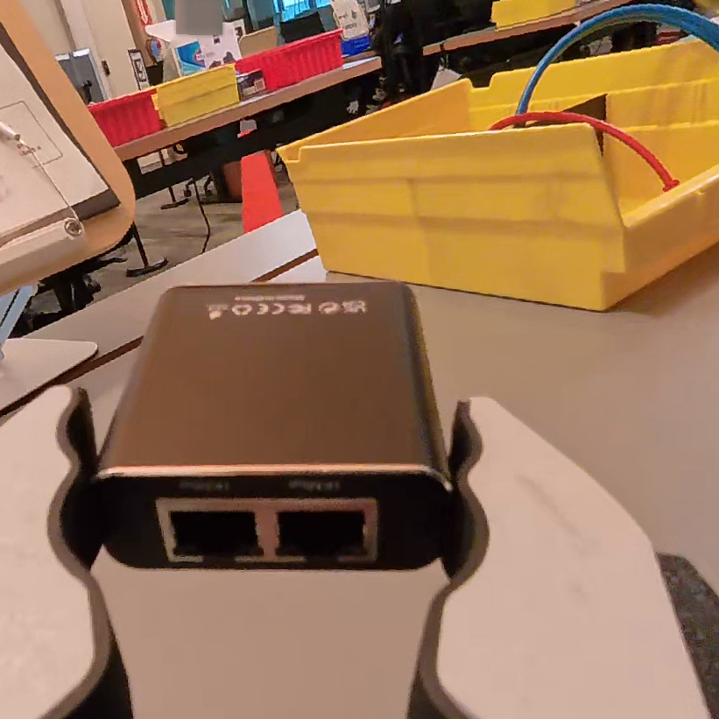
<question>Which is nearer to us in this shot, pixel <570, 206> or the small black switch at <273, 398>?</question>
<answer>The small black switch at <273, 398></answer>
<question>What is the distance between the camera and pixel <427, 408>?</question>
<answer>Roughly 113 millimeters</answer>
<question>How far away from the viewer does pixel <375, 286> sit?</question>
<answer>Roughly 145 millimeters</answer>
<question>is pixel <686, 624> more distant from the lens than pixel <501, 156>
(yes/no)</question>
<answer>No</answer>
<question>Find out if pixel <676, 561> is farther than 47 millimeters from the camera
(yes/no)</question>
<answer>Yes</answer>
